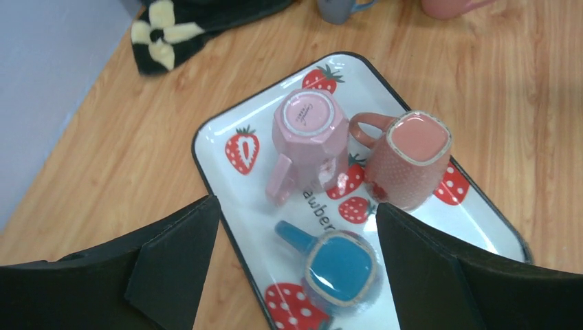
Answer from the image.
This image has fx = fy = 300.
Q: If grasping right here misses the pink mug near 405,168, was the gripper too far to the left or right in the camera view?
A: left
B: right
A: A
Q: Does hugging the left side of the frame give more or less clearance from the pink mug near 405,168 than hugging the right side?
A: less
B: more
A: B
